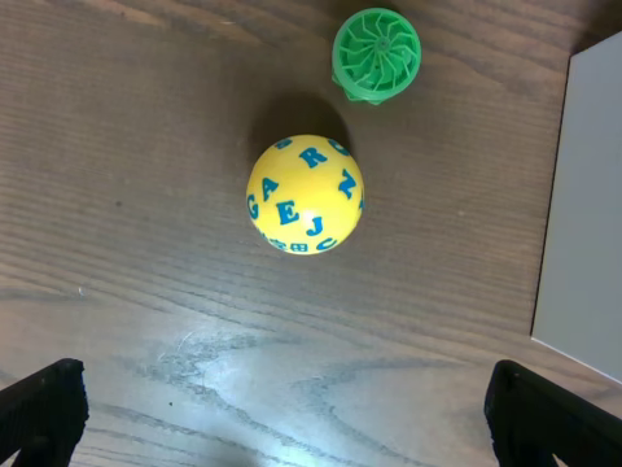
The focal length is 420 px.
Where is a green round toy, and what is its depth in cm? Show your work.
Location: (376, 53)
Opposite edges: (332, 56), (421, 56)
Size in pixels = 421 - 332 = 89 px
True size: about 5.2 cm
Distance from the camera = focal length * true size / size in pixels = 420 * 5.2 / 89 = 24.5 cm
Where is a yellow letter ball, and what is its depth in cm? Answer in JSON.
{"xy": [303, 195], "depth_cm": 20.8}
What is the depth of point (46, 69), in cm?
26.4
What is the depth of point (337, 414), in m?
0.280
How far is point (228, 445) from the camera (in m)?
0.280
